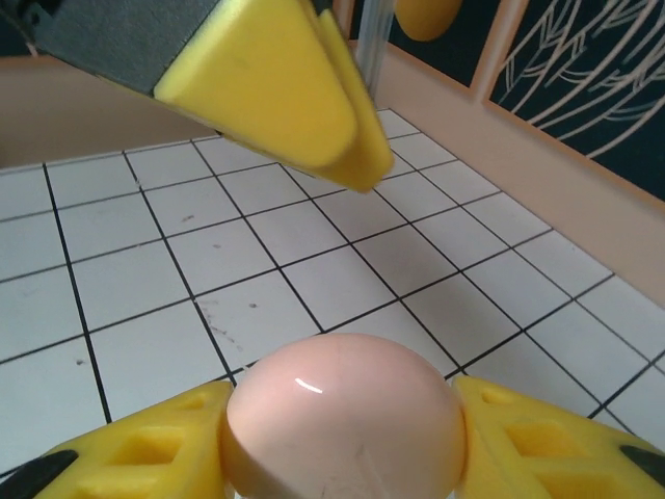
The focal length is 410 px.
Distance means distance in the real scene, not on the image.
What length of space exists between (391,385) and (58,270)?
1.522ft

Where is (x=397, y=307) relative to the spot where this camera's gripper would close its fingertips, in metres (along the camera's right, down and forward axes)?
(0.070, 0.024, 0.361)

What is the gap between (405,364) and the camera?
75 millimetres

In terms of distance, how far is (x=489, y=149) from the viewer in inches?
25.87

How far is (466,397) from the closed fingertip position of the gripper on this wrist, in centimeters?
2.8

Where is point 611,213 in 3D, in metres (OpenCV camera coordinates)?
(0.364, -0.052, 0.529)

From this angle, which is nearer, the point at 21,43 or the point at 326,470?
the point at 326,470

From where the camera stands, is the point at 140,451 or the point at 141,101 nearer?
the point at 140,451

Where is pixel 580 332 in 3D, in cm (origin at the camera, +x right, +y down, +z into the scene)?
(28.2, 8.9, 46.2)

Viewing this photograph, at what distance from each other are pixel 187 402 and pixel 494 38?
0.676 metres

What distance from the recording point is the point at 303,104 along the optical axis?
85mm

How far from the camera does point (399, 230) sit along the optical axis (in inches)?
21.70

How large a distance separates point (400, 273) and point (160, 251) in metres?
0.280

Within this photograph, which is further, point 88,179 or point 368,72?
point 368,72

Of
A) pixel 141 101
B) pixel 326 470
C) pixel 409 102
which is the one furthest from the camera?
pixel 409 102

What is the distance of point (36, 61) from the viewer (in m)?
0.538

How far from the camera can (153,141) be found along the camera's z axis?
24.82 inches

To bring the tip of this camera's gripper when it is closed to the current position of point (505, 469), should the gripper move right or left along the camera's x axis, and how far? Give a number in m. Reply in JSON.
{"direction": "right", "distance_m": 0.022}

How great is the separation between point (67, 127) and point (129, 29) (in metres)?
0.643

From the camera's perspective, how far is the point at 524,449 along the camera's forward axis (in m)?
0.070

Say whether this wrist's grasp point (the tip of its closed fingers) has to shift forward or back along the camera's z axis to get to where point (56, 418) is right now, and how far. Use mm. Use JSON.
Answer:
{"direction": "forward", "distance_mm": 230}

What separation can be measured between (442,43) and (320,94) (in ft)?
2.282

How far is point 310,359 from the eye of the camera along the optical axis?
2.90 inches

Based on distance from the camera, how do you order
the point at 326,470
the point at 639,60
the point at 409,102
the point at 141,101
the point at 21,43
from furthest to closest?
1. the point at 409,102
2. the point at 141,101
3. the point at 21,43
4. the point at 639,60
5. the point at 326,470

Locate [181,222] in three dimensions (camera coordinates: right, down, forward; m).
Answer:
(-0.186, -0.038, 0.504)

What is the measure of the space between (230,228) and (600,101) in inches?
19.12

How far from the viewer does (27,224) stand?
0.470 m
